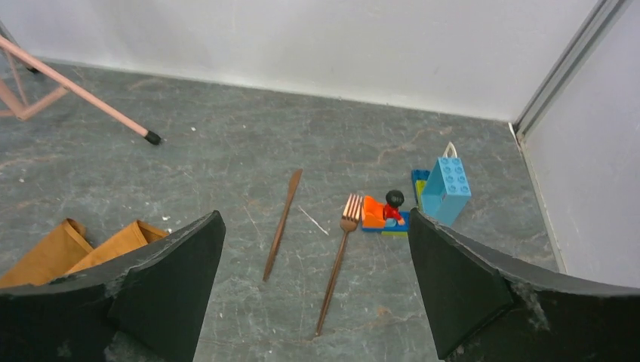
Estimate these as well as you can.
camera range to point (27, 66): 72.1 centimetres
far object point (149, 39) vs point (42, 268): point (149, 39)
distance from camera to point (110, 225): 49.6 centimetres
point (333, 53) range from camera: 65.7 centimetres
